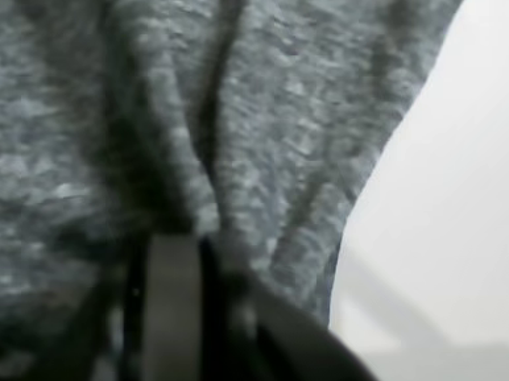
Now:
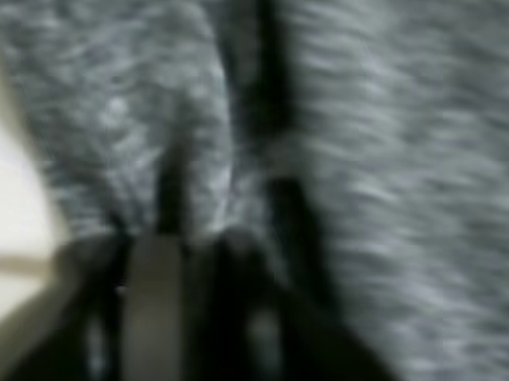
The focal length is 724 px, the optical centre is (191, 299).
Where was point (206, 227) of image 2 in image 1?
moved
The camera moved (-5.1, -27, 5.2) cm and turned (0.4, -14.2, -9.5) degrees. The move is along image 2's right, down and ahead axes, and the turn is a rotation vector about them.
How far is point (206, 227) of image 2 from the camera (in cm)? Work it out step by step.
In image 1: it moved, so can't triangulate
Depth ≈ 10.5 cm
